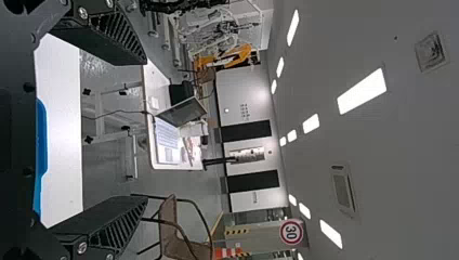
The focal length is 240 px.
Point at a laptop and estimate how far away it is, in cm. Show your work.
Location: (186, 111)
Edge pixels: (157, 158), (190, 97)
Apparent size = sqrt((190 - 157)^2 + (158 - 97)^2) = 69 px
Actual size: about 35.0 cm
Depth = focal length * actual size / apparent size = 240 * 35.0 / 69 = 121.7 cm
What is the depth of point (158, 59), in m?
3.580
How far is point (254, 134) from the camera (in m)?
9.025
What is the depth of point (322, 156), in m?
4.967
